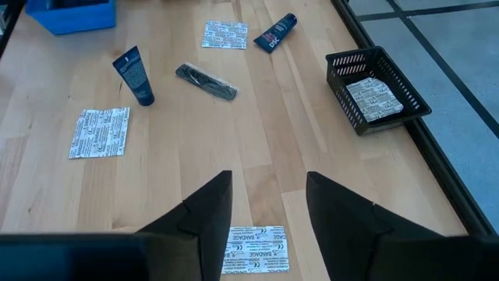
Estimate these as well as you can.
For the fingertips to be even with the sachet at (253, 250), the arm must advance 161 millimeters.
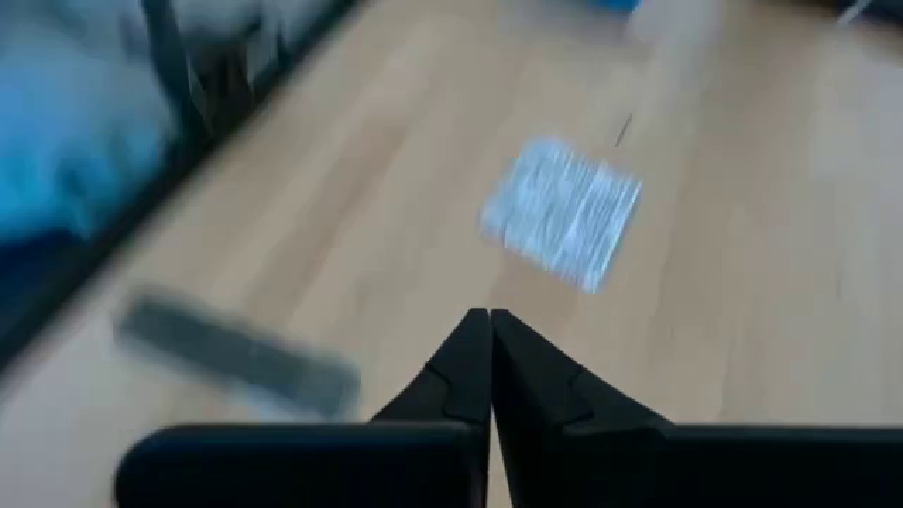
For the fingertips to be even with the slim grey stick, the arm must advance 104 millimeters.
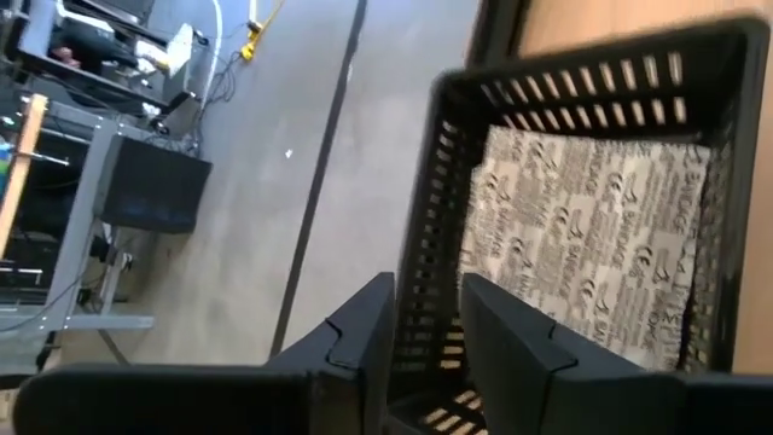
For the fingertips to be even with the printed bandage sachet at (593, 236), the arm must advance 51 millimeters.
